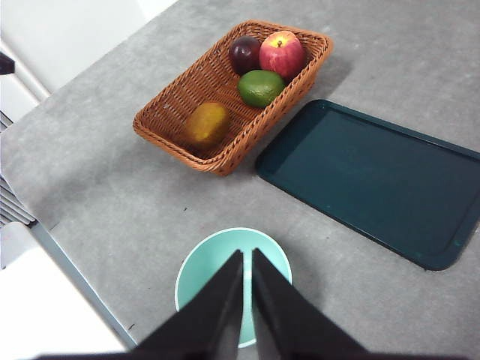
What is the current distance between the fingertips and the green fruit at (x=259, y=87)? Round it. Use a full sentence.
The gap from the gripper tips to the green fruit at (x=259, y=87) is around 41cm.
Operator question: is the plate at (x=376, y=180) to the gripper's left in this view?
No.
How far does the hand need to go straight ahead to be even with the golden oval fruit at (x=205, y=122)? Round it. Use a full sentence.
The forward distance from the fingertips along the gripper's axis to the golden oval fruit at (x=205, y=122) is 38cm.
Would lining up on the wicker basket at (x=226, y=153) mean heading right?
No.
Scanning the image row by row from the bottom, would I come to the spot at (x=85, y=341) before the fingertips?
Yes.
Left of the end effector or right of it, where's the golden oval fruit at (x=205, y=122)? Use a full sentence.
The lateral correction needed for the golden oval fruit at (x=205, y=122) is to the left.
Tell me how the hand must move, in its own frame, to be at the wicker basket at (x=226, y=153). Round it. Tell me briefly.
It's 3cm left, 5cm down and 31cm forward in the gripper's frame.
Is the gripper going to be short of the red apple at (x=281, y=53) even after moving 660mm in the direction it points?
No.
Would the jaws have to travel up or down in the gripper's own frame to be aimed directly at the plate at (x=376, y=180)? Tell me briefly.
Go down.
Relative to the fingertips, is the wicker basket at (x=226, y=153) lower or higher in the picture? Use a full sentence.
The wicker basket at (x=226, y=153) is higher in the picture.
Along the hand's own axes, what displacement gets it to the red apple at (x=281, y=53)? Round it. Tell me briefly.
You'd move 5cm right, 6cm up and 42cm forward.
